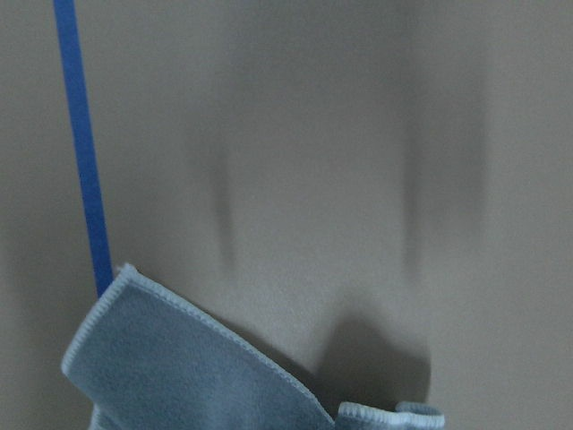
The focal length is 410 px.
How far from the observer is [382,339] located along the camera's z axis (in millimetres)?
241

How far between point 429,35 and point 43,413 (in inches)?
12.26

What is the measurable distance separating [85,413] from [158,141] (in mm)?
175

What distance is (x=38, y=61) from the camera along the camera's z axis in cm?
21.2

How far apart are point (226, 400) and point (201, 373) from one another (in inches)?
0.89

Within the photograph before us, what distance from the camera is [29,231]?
0.749 ft

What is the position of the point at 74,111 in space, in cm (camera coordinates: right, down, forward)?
(-11.1, -5.4, 21.7)

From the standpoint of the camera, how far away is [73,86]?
215 millimetres

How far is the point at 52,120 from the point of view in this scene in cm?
21.7

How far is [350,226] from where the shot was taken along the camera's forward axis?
22.9 centimetres

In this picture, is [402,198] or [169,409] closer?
[402,198]

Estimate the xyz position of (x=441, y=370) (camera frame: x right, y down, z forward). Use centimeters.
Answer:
(9.2, 9.3, 24.4)

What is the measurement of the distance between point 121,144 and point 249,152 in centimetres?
6.8

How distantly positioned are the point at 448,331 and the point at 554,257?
0.072m

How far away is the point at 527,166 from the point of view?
0.222 m

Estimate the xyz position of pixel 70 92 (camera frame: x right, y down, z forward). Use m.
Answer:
(-0.113, -0.063, 0.215)

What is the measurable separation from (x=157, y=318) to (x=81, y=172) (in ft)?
0.298

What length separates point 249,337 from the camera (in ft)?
0.793

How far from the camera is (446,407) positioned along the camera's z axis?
0.248 meters

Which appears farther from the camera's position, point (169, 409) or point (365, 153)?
point (169, 409)
